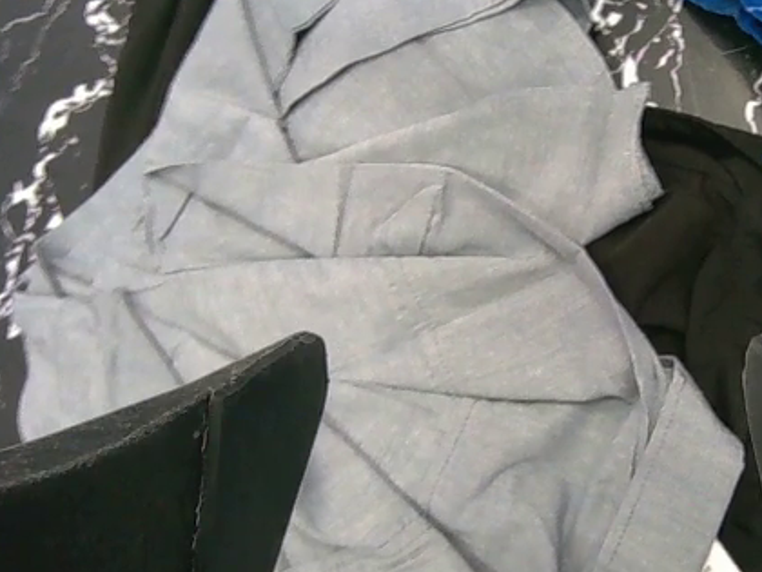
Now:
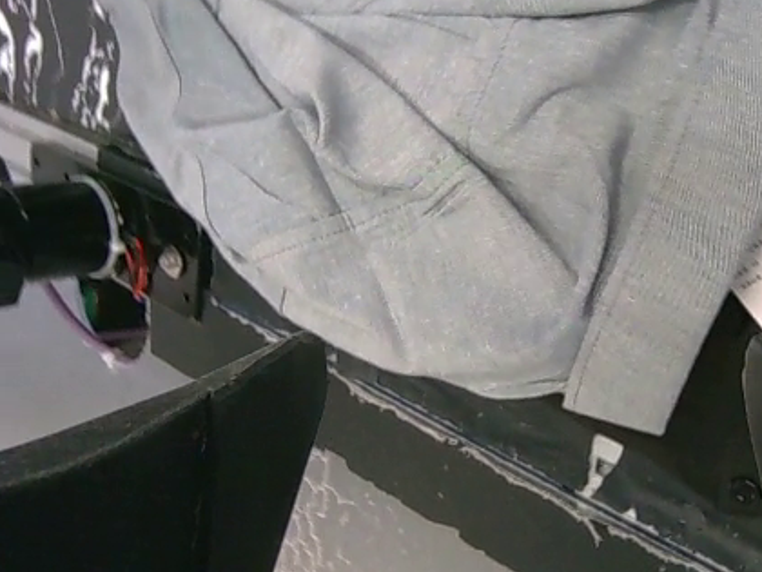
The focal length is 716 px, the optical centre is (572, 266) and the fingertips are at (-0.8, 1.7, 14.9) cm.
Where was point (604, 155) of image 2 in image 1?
[552, 522]
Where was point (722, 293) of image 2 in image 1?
out of view
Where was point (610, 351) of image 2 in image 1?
out of view
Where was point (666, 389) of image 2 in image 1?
out of view
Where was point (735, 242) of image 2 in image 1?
out of view
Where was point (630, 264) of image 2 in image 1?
out of view
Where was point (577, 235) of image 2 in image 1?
out of view
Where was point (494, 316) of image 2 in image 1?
out of view
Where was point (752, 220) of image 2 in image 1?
out of view
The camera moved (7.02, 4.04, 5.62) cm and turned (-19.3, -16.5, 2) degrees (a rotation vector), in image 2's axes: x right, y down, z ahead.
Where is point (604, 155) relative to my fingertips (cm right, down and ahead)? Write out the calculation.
Match in image 1: (552, 522)
Lens distortion: small
Without the rotation = (552, 522) rotated by (19.3, 16.5, -2) degrees = (764, 270)
Shift in x = 764 - 604 = 160 px
Pixels from centre = 764 - 572 = 192 px
Depth = (focal length × move right - pixels from centre × move ahead) / shift = (716 × 7.02 - 192 × 5.62) / 160 = (5026.32 - 1079.04) / 160 = 3947.28 / 160 = 24.7 cm
Right of the camera = (x - centre x) × depth / focal length = (604 - 572) × 24.7 / 716 = 1.1 cm
Down from the camera = (y - centre y) × depth / focal length = (155 - 266) × 24.7 / 716 = -3.8 cm
Offset = (right, down, depth) - fingertips = (1.1, -3.8, 24.7) - (-0.8, 1.7, 14.9) = (1.9, -5.5, 9.8) cm
If I closed now, would that point be between the fingertips? no
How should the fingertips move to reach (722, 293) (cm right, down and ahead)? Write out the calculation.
Match in image 1: out of view, so can't triangulate
Estimated depth ≈ 21.9 cm
Right of the camera = (x - centre x) × depth / focal length = (722 - 572) × 21.9 / 716 = 4.6 cm
Down from the camera = (y - centre y) × depth / focal length = (293 - 266) × 21.9 / 716 = 0.8 cm
Offset = (right, down, depth) - fingertips = (4.6, 0.8, 21.9) - (-0.8, 1.7, 14.9) = (5.4, -0.9, 7.0) cm
If I closed now, would that point be between the fingertips? no
